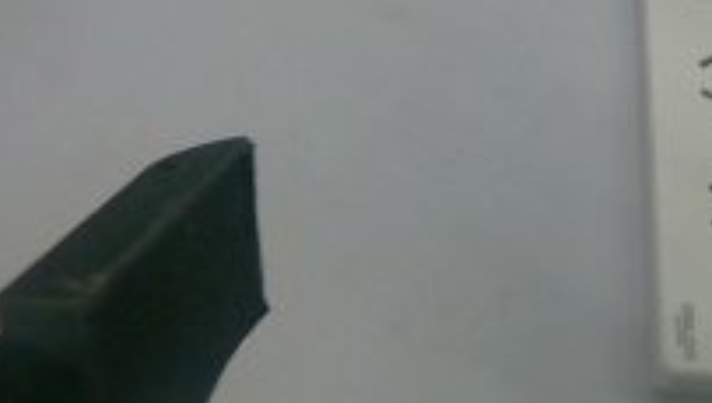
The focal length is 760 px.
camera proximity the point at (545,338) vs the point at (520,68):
point at (545,338)
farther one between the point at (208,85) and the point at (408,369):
point at (208,85)
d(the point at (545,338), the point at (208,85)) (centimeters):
15.8
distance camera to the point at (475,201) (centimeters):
25.4
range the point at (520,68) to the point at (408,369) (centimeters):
11.4
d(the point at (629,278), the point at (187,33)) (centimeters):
19.5
